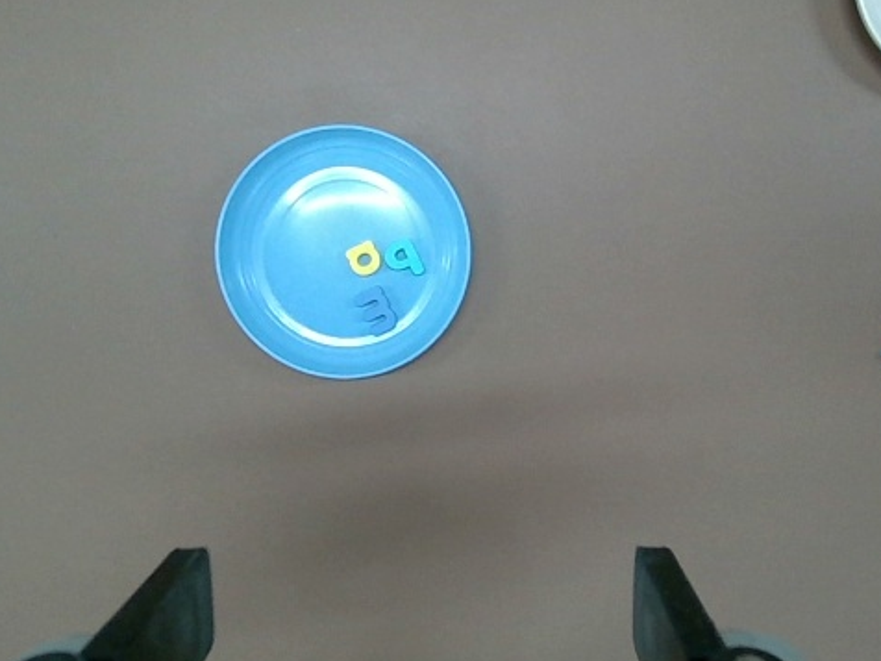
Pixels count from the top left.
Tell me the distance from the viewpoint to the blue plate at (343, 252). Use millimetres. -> 575 millimetres, roughly.
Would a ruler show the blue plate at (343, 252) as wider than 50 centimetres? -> No
